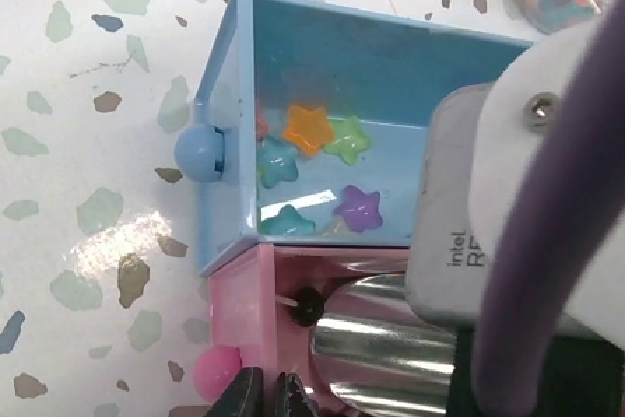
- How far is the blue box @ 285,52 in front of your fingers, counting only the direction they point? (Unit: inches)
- The blue box @ 285,52 is 4.3 in ahead.
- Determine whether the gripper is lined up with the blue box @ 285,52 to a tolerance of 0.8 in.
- no
